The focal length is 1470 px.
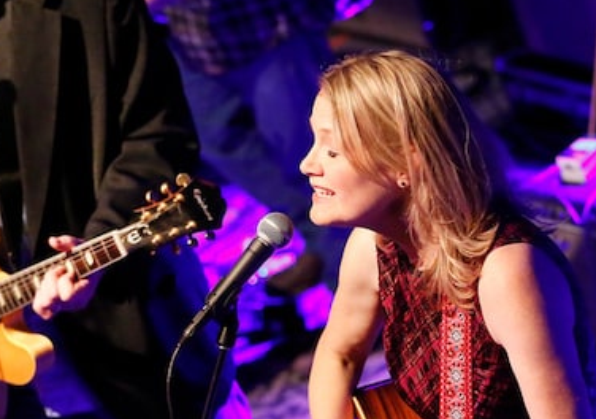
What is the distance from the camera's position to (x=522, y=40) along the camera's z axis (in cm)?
748

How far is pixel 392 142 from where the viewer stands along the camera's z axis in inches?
104

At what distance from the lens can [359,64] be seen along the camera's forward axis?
106 inches

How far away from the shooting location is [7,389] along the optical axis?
344 centimetres

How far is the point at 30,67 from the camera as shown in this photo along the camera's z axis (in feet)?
10.7

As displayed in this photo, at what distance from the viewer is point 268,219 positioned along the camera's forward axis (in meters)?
2.51

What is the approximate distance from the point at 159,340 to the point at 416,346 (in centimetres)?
73

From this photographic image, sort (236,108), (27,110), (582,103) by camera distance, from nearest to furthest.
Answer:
(27,110)
(236,108)
(582,103)

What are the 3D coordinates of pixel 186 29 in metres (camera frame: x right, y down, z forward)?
(-0.37, -0.60, 4.93)

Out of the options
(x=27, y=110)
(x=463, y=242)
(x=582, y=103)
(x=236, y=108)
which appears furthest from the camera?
(x=582, y=103)

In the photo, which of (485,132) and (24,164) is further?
(24,164)

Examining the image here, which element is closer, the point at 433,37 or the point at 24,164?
the point at 24,164

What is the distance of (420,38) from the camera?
759 cm

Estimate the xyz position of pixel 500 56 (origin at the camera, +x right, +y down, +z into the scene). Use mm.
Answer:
(1008, -763, 7419)

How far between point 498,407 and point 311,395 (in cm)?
56

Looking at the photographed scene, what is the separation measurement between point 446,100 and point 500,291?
36 centimetres

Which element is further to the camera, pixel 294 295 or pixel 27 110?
pixel 294 295

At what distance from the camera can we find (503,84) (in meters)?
7.44

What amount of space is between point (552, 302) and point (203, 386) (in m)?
1.09

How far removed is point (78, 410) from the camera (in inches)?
134

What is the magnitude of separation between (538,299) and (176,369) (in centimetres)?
105

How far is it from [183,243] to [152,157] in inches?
10.7

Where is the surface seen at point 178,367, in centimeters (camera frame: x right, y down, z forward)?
(-27, 36, 333)
